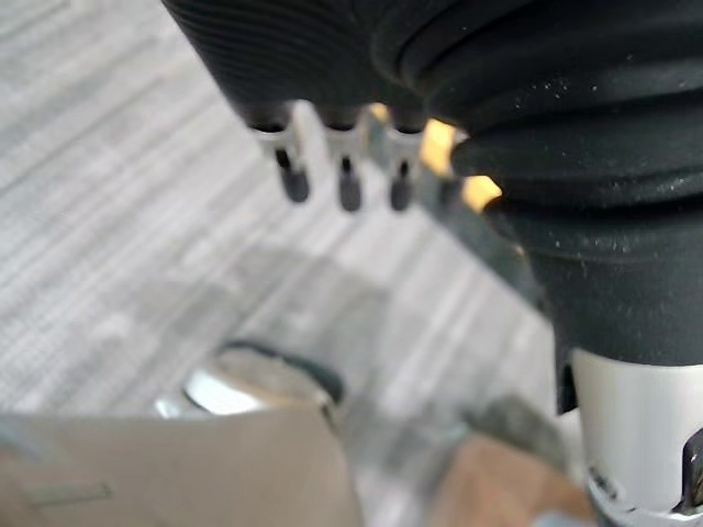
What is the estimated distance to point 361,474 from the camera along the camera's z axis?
481 millimetres

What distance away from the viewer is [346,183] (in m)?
0.167

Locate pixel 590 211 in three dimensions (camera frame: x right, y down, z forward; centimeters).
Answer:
(4.2, -1.2, 6.1)

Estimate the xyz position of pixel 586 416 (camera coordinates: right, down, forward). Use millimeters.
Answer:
(70, 44, 103)

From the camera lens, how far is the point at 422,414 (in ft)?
1.720

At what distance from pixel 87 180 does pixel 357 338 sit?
43.2cm

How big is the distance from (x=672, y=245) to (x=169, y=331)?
19.71 inches

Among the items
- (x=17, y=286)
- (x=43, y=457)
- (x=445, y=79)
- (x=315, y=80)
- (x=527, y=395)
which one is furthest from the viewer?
(x=527, y=395)

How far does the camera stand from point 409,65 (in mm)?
67

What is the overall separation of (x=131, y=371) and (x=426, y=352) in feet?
1.372

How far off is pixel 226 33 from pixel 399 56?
0.040 metres

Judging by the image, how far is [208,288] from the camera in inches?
18.36

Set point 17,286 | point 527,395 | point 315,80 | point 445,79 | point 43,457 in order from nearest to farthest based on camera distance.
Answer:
1. point 445,79
2. point 315,80
3. point 43,457
4. point 17,286
5. point 527,395

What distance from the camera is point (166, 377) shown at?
1.417 ft

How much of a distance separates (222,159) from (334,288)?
0.259 m

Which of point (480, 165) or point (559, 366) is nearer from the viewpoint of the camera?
point (480, 165)

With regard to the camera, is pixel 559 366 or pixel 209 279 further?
pixel 209 279

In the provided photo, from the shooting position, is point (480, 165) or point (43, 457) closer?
point (480, 165)

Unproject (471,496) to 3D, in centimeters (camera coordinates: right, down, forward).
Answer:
(15.8, 31.7, 47.4)

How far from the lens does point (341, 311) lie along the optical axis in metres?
0.515

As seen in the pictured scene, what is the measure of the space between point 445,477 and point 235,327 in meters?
0.394

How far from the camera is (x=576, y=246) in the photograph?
0.207 ft

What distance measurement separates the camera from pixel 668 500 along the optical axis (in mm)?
112
